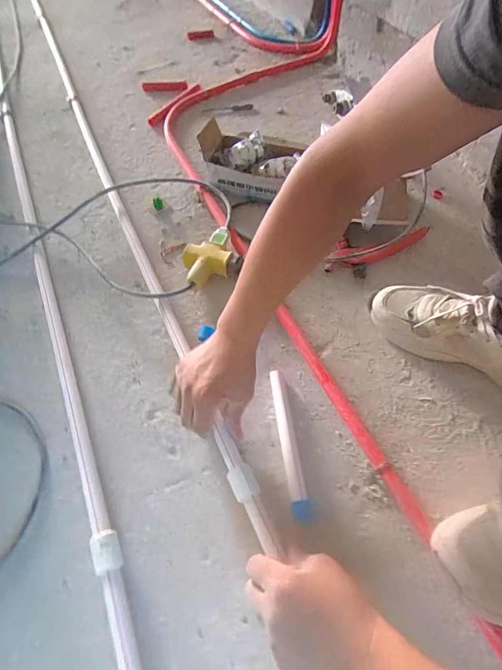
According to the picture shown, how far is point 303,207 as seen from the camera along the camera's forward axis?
1.241 feet

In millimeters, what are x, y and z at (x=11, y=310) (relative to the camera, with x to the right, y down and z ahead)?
(-410, -42, 634)

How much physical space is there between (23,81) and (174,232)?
0.798 metres

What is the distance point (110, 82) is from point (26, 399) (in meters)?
0.989

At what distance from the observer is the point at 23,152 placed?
3.049 feet

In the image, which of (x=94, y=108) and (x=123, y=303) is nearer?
(x=123, y=303)

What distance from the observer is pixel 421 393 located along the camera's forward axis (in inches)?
20.98

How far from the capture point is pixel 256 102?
981 millimetres

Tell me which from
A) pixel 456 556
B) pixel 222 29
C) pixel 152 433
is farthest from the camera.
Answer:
pixel 222 29

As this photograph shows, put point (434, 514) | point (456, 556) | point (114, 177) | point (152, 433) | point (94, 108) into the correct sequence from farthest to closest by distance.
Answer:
1. point (94, 108)
2. point (114, 177)
3. point (152, 433)
4. point (434, 514)
5. point (456, 556)

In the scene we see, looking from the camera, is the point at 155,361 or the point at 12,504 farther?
the point at 155,361

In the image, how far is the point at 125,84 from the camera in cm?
105.0

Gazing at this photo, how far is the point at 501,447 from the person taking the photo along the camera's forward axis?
0.485 meters

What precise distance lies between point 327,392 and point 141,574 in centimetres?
31.8

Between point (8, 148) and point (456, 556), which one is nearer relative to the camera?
point (456, 556)

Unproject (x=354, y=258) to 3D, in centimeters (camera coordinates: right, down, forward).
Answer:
(18.4, -13.6, 65.7)

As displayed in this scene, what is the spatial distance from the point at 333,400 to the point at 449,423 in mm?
159

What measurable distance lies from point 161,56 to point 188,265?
3.052ft

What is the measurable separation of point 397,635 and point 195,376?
1.003 ft

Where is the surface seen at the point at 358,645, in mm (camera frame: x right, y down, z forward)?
(88, 254, 303)

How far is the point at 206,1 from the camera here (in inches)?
54.37

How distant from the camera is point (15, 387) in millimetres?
551

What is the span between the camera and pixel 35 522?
449mm
